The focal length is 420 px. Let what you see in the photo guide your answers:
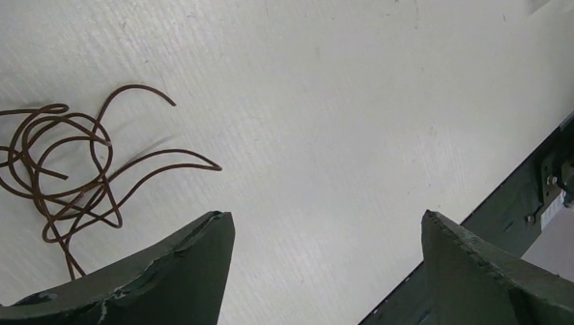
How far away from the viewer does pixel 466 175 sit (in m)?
0.393

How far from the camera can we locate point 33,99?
20.0cm

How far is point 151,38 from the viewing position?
21.9 cm

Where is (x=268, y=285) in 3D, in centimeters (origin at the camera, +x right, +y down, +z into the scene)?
(-1.3, 8.7, 29.6)

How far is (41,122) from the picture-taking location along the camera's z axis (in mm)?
201

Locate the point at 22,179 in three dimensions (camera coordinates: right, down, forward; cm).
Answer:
(-12.1, 0.8, 20.6)

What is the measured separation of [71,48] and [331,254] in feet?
0.712

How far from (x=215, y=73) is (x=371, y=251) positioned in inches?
7.72

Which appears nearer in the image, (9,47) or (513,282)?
(513,282)

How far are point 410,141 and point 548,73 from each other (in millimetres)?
220

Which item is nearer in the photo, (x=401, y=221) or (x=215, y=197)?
(x=215, y=197)

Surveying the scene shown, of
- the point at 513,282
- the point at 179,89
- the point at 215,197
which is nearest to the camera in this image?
the point at 513,282

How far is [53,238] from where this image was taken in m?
0.219

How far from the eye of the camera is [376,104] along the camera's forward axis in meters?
0.309

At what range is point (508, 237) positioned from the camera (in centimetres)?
47.3

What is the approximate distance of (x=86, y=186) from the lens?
21.8cm

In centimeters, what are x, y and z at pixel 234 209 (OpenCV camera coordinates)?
(-3.2, 2.9, 26.7)

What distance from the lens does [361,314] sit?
1.175 ft

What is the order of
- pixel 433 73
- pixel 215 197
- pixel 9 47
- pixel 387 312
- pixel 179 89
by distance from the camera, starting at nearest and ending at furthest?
pixel 9 47 → pixel 179 89 → pixel 215 197 → pixel 433 73 → pixel 387 312

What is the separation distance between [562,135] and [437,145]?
238 millimetres

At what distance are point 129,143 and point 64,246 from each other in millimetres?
60

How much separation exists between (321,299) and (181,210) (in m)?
0.142
